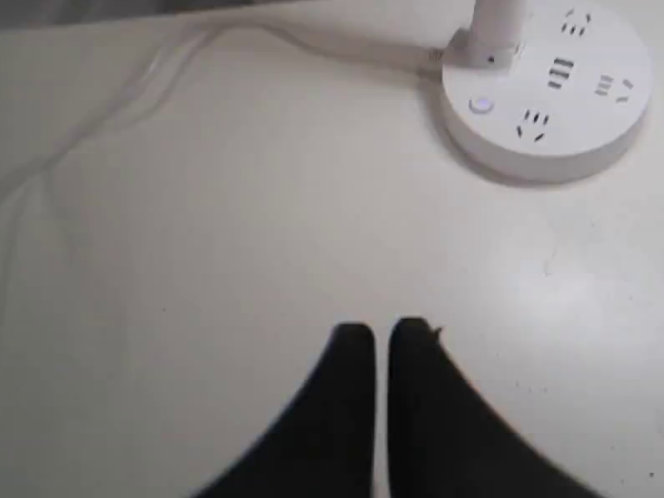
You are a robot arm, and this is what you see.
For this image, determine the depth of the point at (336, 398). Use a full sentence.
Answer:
The point at (336, 398) is at a depth of 9.2 cm.
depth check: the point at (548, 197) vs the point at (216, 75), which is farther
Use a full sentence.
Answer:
In this photo, of the point at (548, 197) and the point at (216, 75), the more distant one is the point at (216, 75).
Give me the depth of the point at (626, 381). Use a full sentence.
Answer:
Relative to the camera, the point at (626, 381) sits at a depth of 44.5 cm.
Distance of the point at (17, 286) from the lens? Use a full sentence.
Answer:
The z-distance from the camera to the point at (17, 286) is 52.7 cm.
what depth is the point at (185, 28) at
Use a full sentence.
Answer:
The point at (185, 28) lies at roughly 61.5 cm from the camera.
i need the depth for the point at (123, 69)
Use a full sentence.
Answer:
The z-distance from the camera to the point at (123, 69) is 60.4 cm.
